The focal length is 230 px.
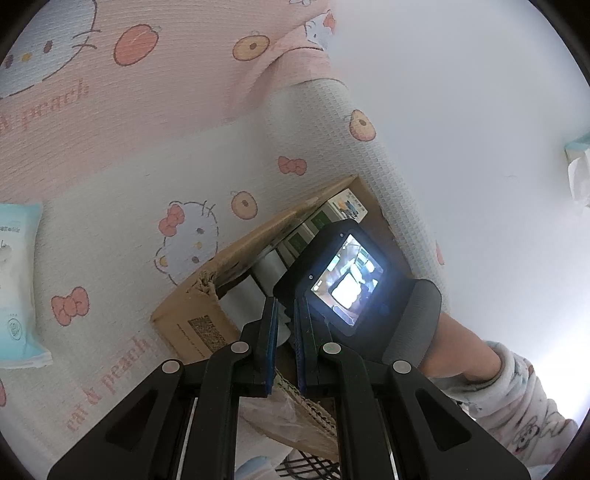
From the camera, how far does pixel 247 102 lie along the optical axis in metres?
0.375

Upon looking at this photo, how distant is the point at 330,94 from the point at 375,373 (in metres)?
0.395

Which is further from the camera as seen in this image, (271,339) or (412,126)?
(412,126)

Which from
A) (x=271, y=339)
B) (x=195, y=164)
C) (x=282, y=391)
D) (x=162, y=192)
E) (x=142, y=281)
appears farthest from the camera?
(x=195, y=164)

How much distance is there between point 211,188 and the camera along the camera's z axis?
37.4 centimetres

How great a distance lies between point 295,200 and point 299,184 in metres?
0.034

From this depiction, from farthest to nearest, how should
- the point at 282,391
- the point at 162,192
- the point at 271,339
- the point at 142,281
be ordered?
the point at 162,192, the point at 142,281, the point at 282,391, the point at 271,339

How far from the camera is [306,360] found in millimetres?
76

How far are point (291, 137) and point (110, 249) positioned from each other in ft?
1.142

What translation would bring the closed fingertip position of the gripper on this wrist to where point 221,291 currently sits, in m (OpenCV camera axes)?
(-0.088, 0.023, 0.138)

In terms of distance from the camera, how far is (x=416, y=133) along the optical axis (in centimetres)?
37.2

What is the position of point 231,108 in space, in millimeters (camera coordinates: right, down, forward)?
(-122, -278, 385)

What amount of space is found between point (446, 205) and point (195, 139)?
53.1 cm

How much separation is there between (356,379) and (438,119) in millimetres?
500

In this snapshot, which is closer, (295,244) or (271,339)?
(271,339)

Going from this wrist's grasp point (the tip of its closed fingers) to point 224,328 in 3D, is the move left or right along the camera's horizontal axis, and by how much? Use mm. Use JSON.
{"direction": "left", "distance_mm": 35}

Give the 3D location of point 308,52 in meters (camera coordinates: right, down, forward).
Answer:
(0.031, -0.354, 0.303)

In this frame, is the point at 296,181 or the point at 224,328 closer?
the point at 224,328

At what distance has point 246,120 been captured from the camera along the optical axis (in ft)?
1.327

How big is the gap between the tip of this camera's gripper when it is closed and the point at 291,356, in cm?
9.1

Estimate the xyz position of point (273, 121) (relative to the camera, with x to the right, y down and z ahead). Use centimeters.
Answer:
(-3.5, -23.3, 38.0)

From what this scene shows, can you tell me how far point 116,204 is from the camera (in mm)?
244

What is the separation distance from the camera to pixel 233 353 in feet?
0.248

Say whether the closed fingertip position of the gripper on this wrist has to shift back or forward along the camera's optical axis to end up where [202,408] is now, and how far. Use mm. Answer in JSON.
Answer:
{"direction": "back", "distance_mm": 82}

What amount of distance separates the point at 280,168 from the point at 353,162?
145mm

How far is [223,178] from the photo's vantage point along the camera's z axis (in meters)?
0.398

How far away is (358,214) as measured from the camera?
0.316m
